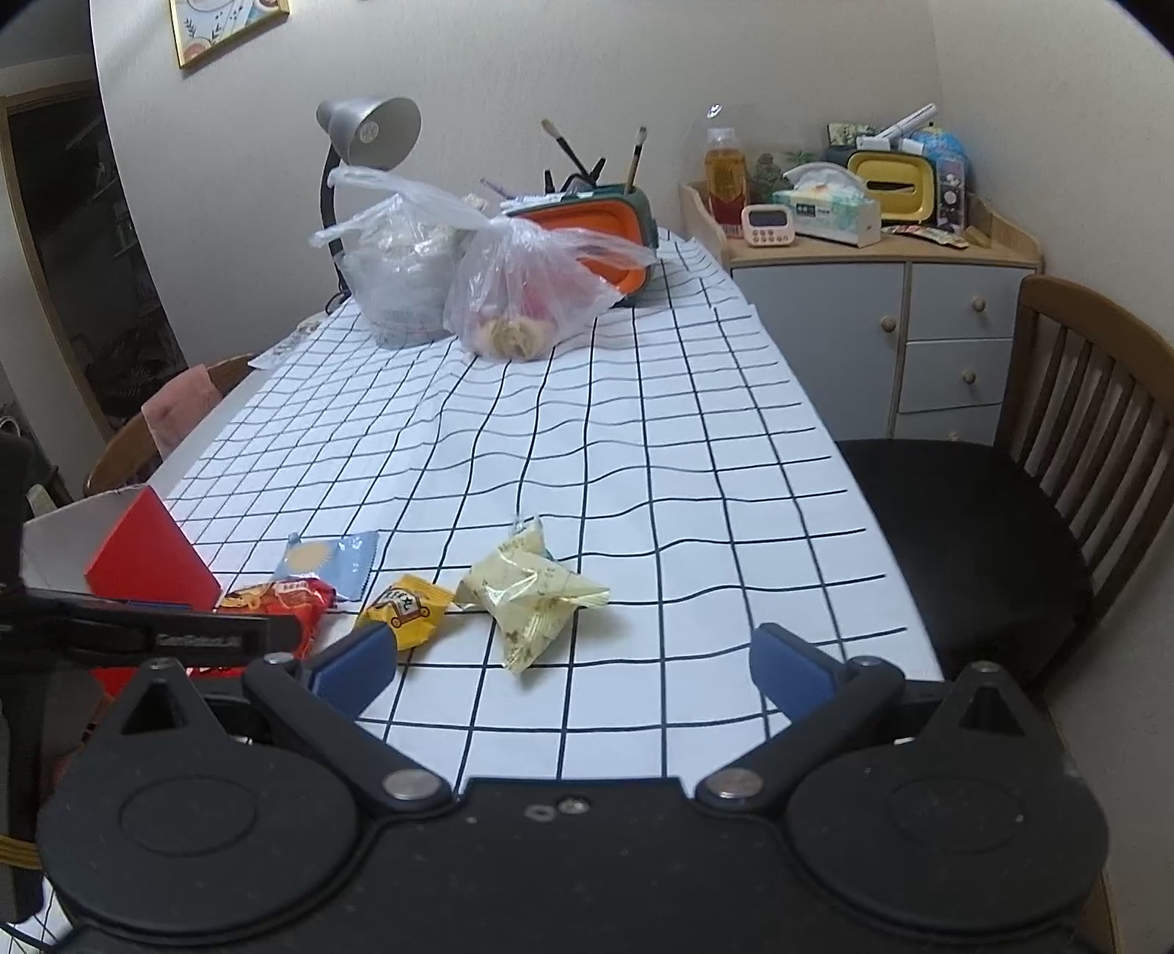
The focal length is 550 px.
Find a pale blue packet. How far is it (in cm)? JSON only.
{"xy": [340, 561], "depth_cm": 35.7}
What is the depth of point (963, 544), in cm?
64.2
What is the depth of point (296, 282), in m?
1.02
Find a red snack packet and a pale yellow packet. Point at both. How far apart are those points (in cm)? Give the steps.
Red snack packet: at (307, 597), depth ≈ 30.8 cm
Pale yellow packet: at (532, 594), depth ≈ 26.4 cm
Offset across the image ≈ 14.7 cm
Depth offset = 30.8 - 26.4 = 4.4 cm
Straight-line distance = √(offset across the image² + depth offset²) = √(14.7² + 4.4²) = 15.3 cm
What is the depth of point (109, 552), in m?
0.26
